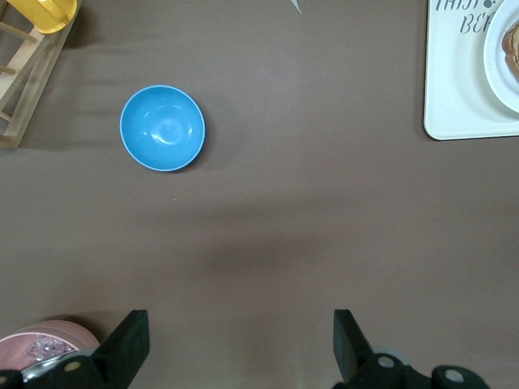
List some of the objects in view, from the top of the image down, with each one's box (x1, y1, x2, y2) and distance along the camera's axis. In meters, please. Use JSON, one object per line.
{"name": "white tray", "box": [424, 0, 519, 140], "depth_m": 0.555}
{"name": "white plate", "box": [483, 0, 519, 112], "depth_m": 0.551}
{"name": "wooden rack", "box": [0, 0, 74, 148], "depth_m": 0.477}
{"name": "blue bowl", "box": [120, 85, 205, 172], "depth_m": 0.536}
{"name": "pink cup", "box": [0, 320, 100, 370], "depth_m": 0.569}

